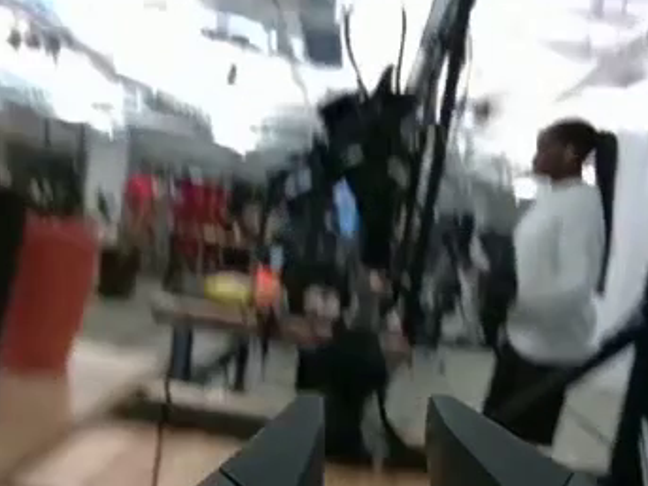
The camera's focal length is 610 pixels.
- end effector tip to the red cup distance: 371 mm
